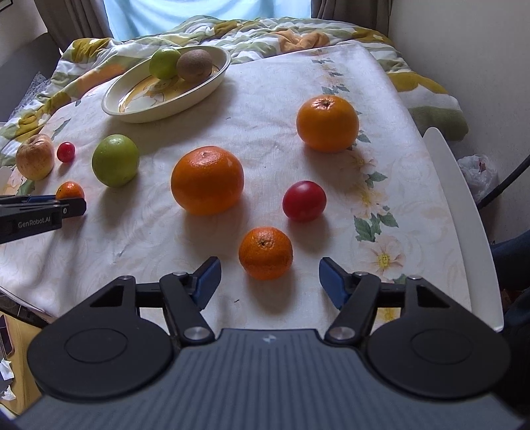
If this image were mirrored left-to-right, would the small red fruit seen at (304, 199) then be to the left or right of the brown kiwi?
left
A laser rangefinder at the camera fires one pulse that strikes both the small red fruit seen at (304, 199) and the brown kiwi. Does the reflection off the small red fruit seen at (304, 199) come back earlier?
yes
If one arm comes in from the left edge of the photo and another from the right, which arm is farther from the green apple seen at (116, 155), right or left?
right
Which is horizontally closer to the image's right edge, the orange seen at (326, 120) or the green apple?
the orange
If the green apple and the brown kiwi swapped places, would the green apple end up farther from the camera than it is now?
yes
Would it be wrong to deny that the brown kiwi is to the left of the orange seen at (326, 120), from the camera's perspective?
yes
